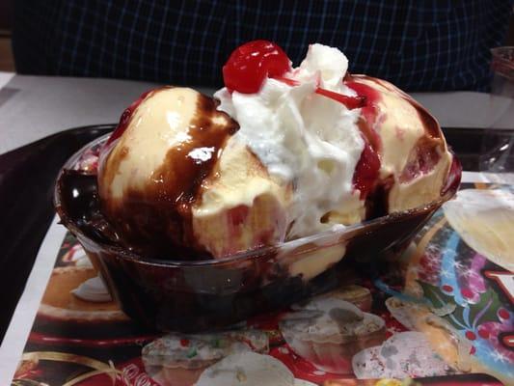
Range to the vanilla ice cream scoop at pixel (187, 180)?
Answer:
30.0 centimeters
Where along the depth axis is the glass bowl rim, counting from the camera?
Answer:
29.8 centimeters
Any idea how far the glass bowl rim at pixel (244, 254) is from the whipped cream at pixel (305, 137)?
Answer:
5.2 centimeters
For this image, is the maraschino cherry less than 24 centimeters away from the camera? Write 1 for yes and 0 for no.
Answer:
0
